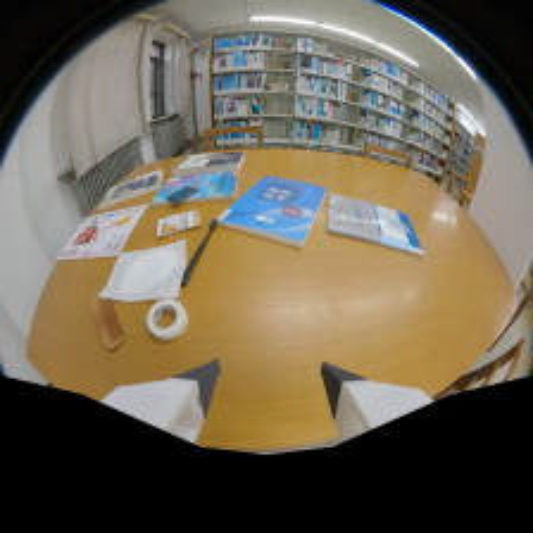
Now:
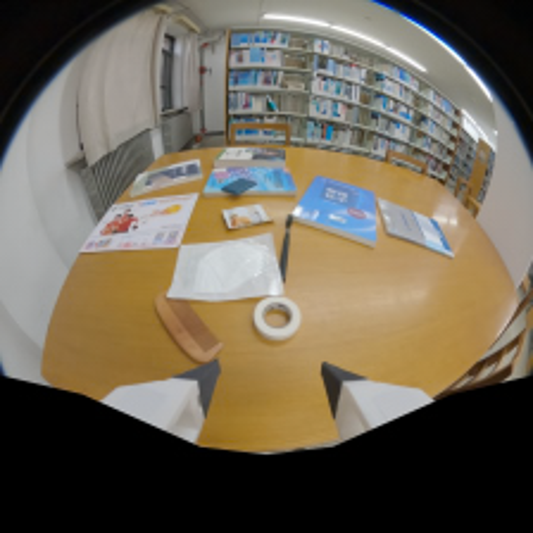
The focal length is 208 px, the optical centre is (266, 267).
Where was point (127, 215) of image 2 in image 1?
[93, 227]
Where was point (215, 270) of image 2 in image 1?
[136, 274]
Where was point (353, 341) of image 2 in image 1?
[237, 350]
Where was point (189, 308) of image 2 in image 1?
[111, 306]
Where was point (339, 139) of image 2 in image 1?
[327, 138]
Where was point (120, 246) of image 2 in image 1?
[82, 254]
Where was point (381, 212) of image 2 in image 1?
[328, 209]
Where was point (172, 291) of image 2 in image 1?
[103, 292]
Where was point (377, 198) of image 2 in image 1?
[329, 194]
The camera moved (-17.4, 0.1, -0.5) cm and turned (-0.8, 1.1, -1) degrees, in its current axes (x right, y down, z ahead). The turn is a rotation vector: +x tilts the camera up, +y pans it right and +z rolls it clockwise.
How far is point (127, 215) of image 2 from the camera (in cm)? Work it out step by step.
In image 1: (93, 227)
Lens distortion: too large to triangulate
Depth by eye ≈ 46.9 cm
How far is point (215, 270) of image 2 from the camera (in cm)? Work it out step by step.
In image 1: (136, 274)
Lens distortion: too large to triangulate
Depth by eye ≈ 35.0 cm
